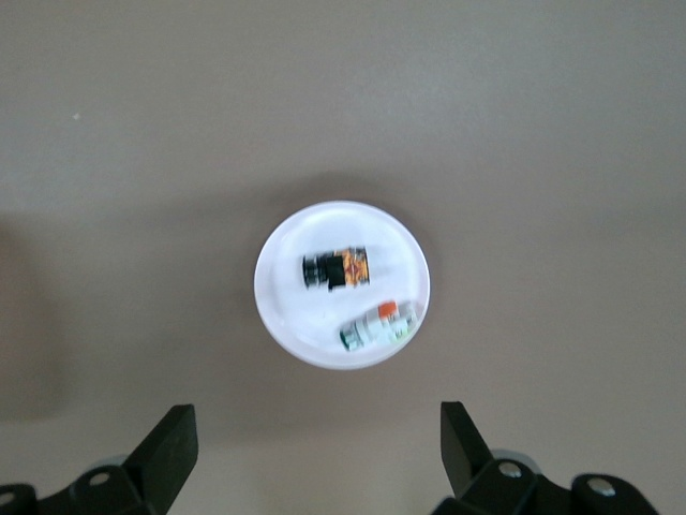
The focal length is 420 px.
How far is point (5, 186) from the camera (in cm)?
43.7
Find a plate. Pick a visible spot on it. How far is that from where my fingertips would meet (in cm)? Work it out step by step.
Where the fingertips would meet: at (318, 410), depth ≈ 16.4 cm
Plate: at (306, 317), depth ≈ 46.4 cm
Ahead = object depth − fingertip depth = 46.4 − 16.4 = 30.0 cm
Right of the fingertips ≈ -3.3 cm
Down from the fingertips ≈ 0.5 cm
Distance = √(ahead² + right² + down²) = √(30.0² + (-3.3)² + 0.5²) = 30.2 cm
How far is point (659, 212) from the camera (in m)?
0.421
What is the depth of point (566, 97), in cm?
39.5
